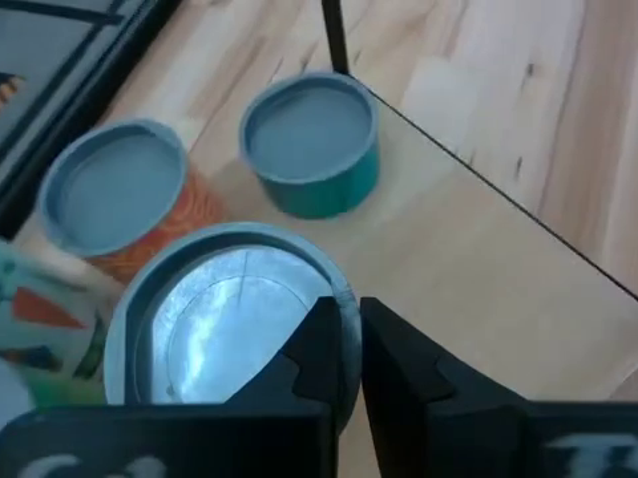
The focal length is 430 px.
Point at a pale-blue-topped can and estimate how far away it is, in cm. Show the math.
Pixel: (309, 126)
Edge pixels: (306, 75), (311, 218)
Span in the image = √((311 − 306)² + (218 − 75)²) = 143 px
Real span ≈ 7.0 cm
Depth = focal length × real span ÷ span in the image = 430 × 7.0 ÷ 143 = 21.0 cm
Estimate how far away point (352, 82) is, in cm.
20.3
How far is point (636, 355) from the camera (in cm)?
17.6
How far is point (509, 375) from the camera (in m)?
0.18
